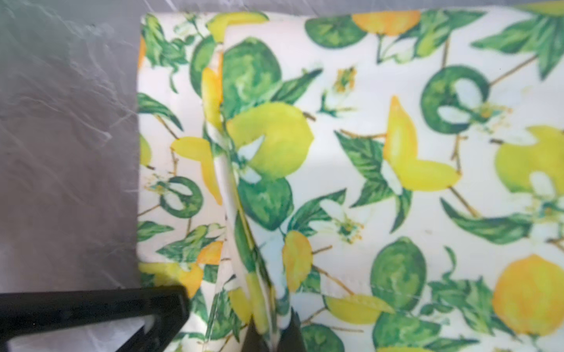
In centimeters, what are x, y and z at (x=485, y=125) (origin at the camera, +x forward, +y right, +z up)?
(8.4, 6.3, 1.5)

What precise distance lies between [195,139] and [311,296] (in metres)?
0.079

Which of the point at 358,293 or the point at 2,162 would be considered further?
the point at 2,162

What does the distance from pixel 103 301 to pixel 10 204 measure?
10.0cm

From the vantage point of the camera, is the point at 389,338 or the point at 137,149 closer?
the point at 389,338

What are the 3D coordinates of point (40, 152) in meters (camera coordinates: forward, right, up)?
(0.139, -0.132, 0.012)

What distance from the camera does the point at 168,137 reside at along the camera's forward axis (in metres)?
0.120

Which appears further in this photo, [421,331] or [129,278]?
[129,278]

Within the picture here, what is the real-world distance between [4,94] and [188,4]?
0.115 meters

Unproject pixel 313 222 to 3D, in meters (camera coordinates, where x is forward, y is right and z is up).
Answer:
(0.104, 0.012, -0.017)

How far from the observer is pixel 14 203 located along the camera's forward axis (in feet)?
0.460

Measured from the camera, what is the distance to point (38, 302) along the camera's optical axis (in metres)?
0.081

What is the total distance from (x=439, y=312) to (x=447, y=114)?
6.8 centimetres

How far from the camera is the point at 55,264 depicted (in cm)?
13.8

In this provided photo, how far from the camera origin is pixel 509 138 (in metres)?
0.083

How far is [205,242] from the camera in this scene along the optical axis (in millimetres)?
121

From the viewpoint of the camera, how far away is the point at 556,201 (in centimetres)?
8.3

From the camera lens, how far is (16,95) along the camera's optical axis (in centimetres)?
14.1

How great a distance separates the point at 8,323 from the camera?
0.074m

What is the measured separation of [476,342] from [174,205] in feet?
0.432

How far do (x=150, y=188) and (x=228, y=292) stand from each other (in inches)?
2.29
